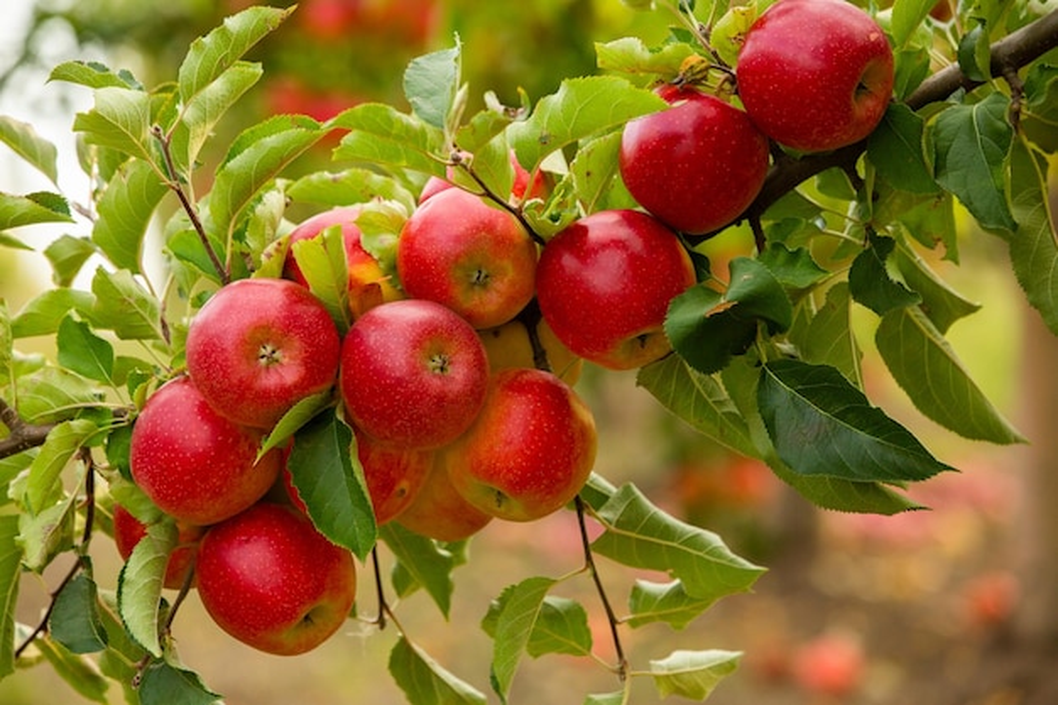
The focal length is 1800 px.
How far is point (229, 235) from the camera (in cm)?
86.7
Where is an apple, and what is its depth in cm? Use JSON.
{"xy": [612, 286], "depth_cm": 84.3}
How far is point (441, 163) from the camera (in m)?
0.822
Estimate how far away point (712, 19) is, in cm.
87.0
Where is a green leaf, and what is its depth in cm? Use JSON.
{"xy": [835, 428], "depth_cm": 80.3}
